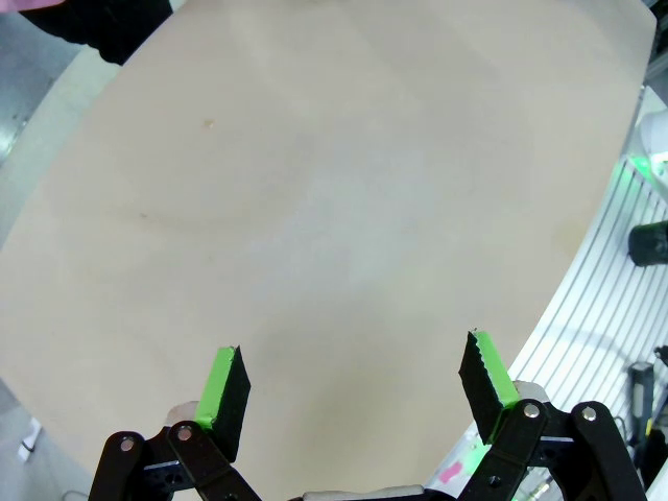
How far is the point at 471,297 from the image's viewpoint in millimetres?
396

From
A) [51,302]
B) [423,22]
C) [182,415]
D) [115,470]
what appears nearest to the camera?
[115,470]

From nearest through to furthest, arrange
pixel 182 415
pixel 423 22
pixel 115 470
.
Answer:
pixel 115 470, pixel 182 415, pixel 423 22

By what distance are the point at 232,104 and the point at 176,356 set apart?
0.948 feet

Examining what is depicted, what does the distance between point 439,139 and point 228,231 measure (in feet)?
0.84

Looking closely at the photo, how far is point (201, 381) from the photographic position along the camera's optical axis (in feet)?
1.24

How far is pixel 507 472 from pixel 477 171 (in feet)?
1.28

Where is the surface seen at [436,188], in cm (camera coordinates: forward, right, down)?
(40.3, 11.4, -7.5)

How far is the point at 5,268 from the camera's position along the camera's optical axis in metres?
0.37

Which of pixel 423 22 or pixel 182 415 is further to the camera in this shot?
pixel 423 22

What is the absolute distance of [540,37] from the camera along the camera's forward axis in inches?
16.76

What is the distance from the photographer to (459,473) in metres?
0.52

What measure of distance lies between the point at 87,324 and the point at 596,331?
0.78 meters

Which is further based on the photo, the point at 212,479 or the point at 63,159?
the point at 63,159

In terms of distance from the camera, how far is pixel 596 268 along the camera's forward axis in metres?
0.55

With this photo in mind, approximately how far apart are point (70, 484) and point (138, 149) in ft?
5.84

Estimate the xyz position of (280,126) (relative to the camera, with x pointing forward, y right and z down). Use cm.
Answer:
(40.1, -5.9, -14.3)

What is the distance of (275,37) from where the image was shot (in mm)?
408

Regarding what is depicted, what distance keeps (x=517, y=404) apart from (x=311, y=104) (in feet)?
1.26

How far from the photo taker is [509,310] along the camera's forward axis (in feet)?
1.30

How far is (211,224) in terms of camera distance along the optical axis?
0.39 metres

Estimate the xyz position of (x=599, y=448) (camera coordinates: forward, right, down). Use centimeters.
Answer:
(6.9, 6.7, 4.8)

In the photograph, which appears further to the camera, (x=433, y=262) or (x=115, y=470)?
(x=433, y=262)
